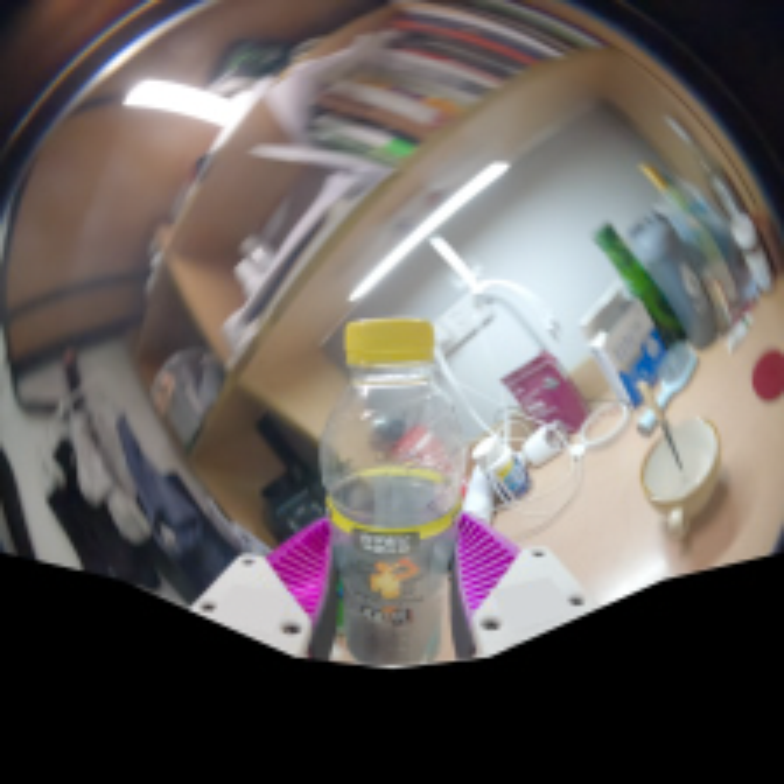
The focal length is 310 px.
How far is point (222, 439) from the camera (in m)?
0.721
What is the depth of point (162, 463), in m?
0.635
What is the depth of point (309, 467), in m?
0.969
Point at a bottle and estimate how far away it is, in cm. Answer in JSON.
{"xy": [393, 446], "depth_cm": 9.0}
